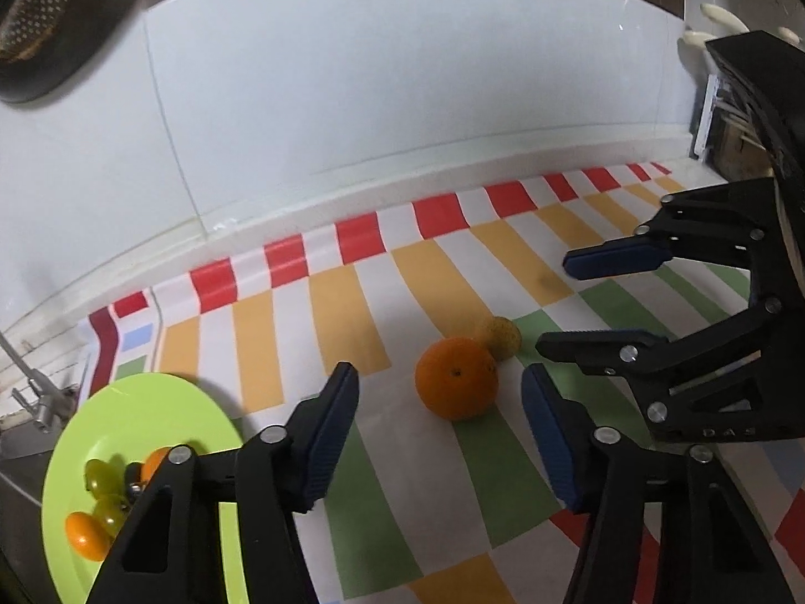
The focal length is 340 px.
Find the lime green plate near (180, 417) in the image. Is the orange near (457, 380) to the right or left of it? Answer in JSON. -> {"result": "right"}
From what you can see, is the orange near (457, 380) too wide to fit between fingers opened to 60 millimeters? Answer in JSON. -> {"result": false}
